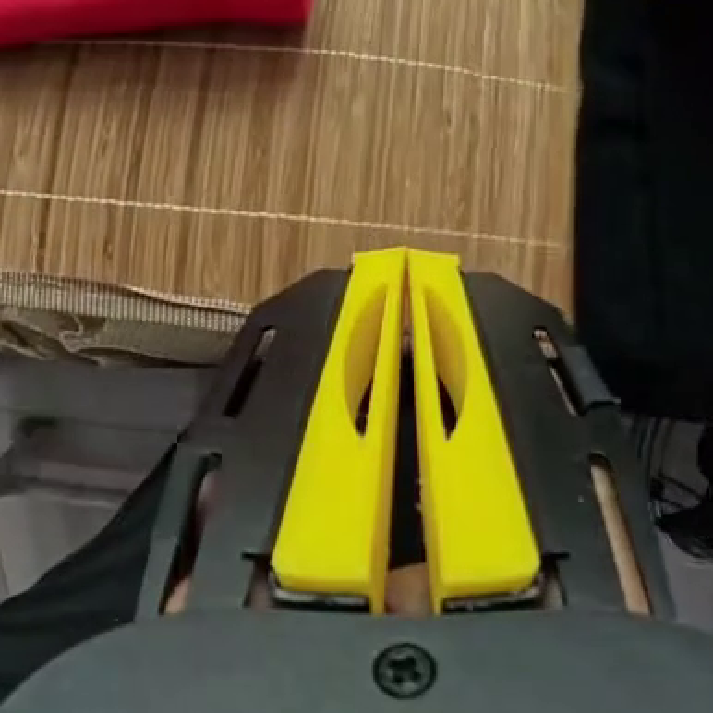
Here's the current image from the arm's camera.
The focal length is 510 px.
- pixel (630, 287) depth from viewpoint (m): 0.210
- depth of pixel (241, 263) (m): 0.207
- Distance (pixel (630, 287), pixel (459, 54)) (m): 0.132
